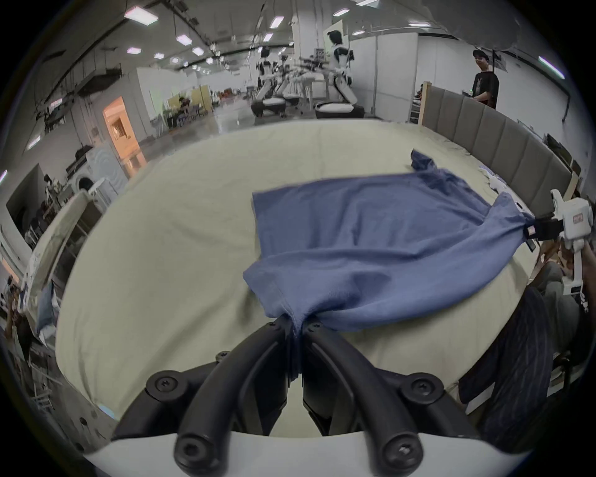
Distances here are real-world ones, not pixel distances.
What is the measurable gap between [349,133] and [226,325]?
792 millimetres

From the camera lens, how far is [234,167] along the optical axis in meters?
0.481

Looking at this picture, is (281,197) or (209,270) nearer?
(209,270)

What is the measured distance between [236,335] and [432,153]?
2.939 ft

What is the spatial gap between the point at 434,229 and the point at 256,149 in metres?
0.590

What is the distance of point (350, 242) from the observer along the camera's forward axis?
24.9 centimetres

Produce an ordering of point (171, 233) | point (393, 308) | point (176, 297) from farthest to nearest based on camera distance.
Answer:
point (171, 233)
point (176, 297)
point (393, 308)

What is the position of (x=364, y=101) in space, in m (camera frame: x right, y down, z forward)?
(1.405, -2.916, 2.796)

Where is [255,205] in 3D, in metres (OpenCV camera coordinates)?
(-0.084, -0.067, 0.336)

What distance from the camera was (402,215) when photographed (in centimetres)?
27.9

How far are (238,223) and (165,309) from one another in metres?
0.195

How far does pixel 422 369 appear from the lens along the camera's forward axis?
5.39 inches

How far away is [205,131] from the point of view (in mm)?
3125

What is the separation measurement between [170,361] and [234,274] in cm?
16.0

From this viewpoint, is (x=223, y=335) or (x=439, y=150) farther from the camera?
(x=439, y=150)

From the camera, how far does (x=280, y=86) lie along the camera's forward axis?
140.57 inches

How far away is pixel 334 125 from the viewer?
0.757 meters

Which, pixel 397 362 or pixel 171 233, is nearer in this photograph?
pixel 397 362

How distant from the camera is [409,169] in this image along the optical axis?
0.442 metres

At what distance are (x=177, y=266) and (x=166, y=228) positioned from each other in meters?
0.133

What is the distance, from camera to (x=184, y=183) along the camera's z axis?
45.7 centimetres

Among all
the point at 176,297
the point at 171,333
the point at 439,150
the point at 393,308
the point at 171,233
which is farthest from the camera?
the point at 439,150

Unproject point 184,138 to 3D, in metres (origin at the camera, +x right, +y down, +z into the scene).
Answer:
(-2.678, -2.399, 3.161)
